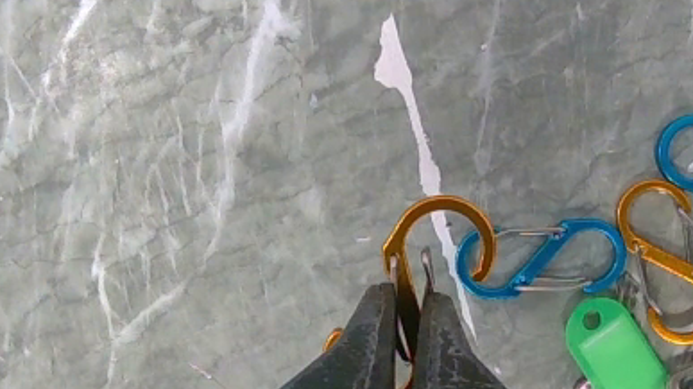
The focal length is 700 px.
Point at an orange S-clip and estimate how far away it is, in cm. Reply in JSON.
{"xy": [688, 269], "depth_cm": 21.1}
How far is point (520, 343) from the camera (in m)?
0.221
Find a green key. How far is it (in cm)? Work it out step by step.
Position in the image: (609, 346)
Edges: (591, 385), (651, 346)
Apparent size = √((651 − 591)² + (385 − 346)²) = 72 px
Physical size ≈ 2.2 cm
Depth = focal length × physical size / apparent size = 700 × 2.2 / 72 = 21.4 cm
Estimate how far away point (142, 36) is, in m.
0.211
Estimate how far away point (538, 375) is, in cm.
22.2
